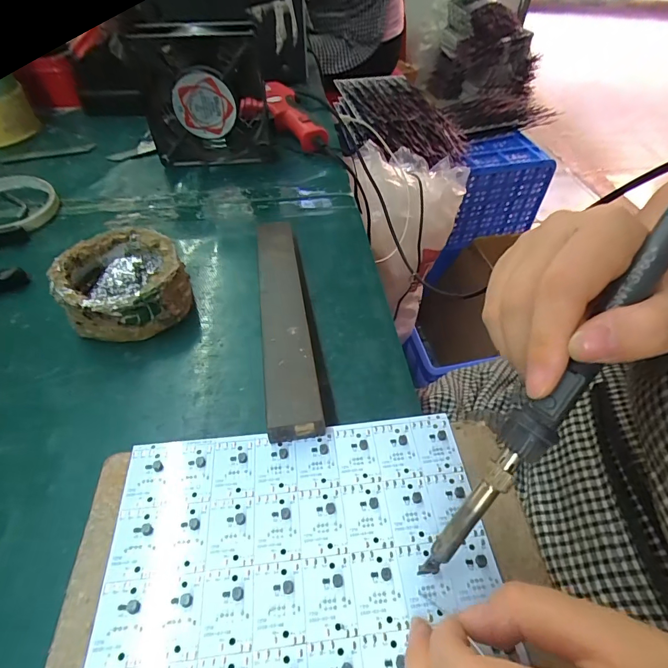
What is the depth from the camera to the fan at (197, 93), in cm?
42.4
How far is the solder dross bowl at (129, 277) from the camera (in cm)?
29.8
